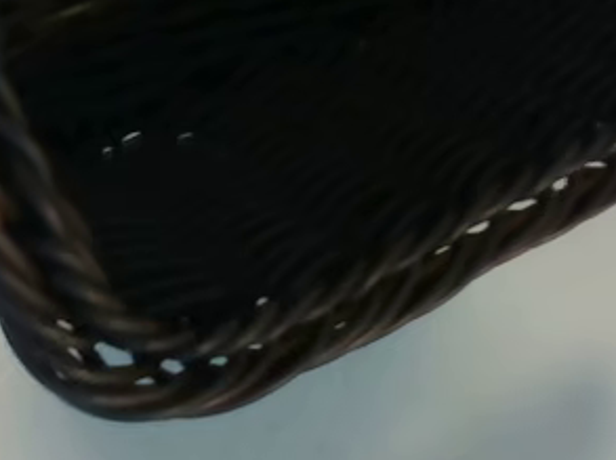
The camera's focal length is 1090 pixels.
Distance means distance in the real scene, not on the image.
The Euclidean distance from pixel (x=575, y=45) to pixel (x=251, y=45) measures 2.1 inches.
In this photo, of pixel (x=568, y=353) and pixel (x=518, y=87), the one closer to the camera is pixel (x=518, y=87).
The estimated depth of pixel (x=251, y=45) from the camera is 7.3 inches.
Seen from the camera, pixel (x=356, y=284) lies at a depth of 5.8 inches.
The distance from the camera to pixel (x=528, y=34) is 7.3 inches.
